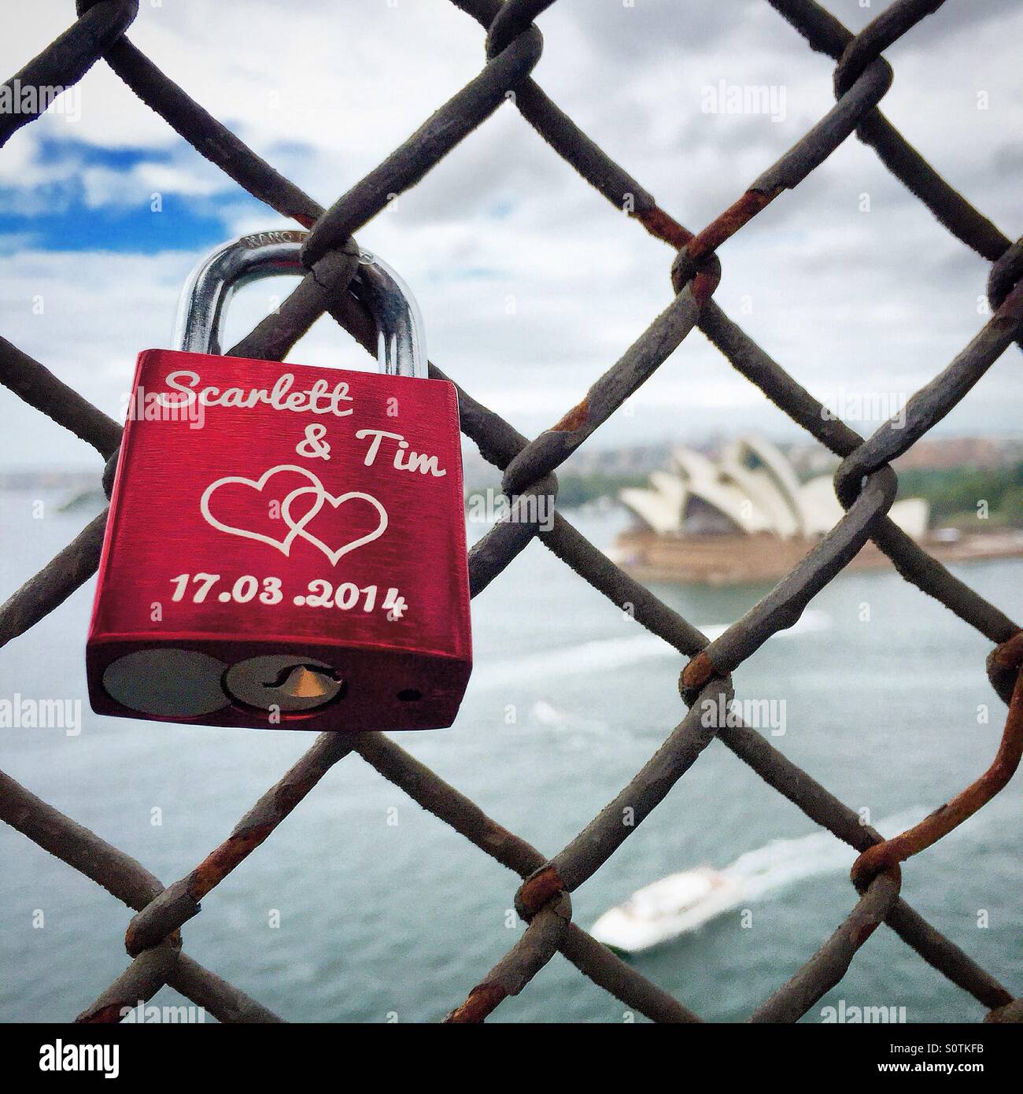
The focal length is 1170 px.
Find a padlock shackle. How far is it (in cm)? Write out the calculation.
Location: (286, 260)
Endpoints: (188, 279), (420, 319)
Size in pixels = √((420 - 188)² + (319 - 279)²) = 235 px
Real size ≈ 3.2 cm
Depth = focal length · real size / size in pixels = 1170 · 3.2 / 235 = 15.9 cm
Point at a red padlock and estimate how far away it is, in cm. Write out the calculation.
Location: (283, 525)
Endpoints: (275, 722), (297, 232)
Size in pixels = √((297 - 275)² + (722 - 232)²) = 490 px
Real size ≈ 5.6 cm
Depth = focal length · real size / size in pixels = 1170 · 5.6 / 490 = 13.4 cm
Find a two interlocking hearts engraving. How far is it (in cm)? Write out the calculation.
Location: (286, 516)
Endpoints: (201, 499), (385, 525)
Size in pixels = √((385 - 201)² + (525 - 499)²) = 186 px
Real size ≈ 2.1 cm
Depth = focal length · real size / size in pixels = 1170 · 2.1 / 186 = 13.2 cm
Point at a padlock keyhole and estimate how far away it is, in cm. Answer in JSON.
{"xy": [300, 670], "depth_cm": 13.6}
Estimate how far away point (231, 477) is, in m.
0.135
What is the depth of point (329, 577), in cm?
13.0
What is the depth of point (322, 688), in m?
0.136
